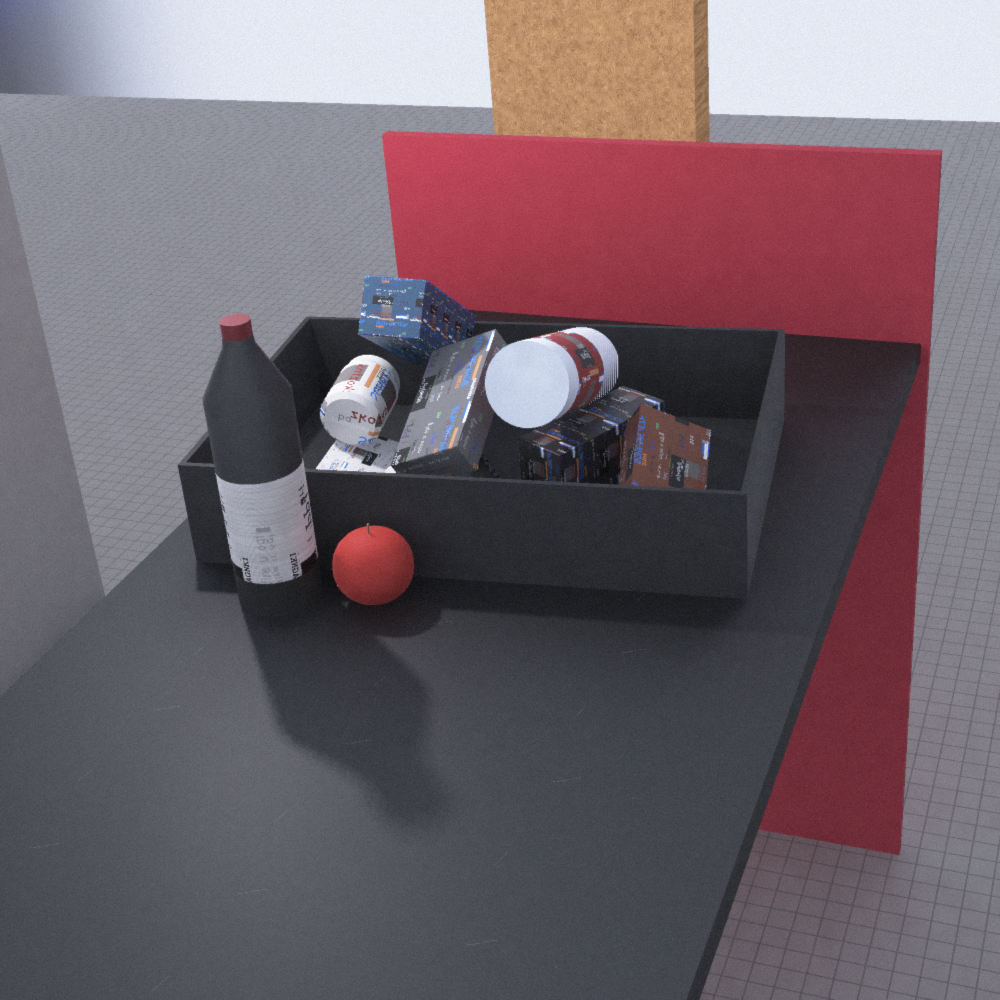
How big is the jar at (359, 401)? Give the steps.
True size ≈ 10.8 cm
Edges: (339, 440), (381, 359)
Apparent size = √((381 − 339)² + (440 − 359)²) = 91 px
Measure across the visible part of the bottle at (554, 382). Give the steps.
True size ≈ 8.3 cm
Edges: (539, 336), (565, 414)
Apparent size = √((565 − 539)² + (414 − 336)²) = 82 px
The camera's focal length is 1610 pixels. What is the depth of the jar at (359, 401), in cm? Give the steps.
Distance from the camera = focal length × true size ÷ apparent size = 1610 × 10.8 ÷ 91 = 191.1 cm
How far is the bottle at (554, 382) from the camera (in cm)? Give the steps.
Distance from the camera = focal length × true size ÷ apparent size = 1610 × 8.3 ÷ 82 = 163.0 cm
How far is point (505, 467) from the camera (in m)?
1.890
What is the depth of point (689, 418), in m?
1.965
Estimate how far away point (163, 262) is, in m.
5.172
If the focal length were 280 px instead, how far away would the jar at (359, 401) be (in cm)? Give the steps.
Distance from the camera = focal length × true size ÷ apparent size = 280 × 10.8 ÷ 91 = 33.2 cm
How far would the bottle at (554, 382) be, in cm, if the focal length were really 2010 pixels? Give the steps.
Distance from the camera = focal length × true size ÷ apparent size = 2010 × 8.3 ÷ 82 = 203.5 cm
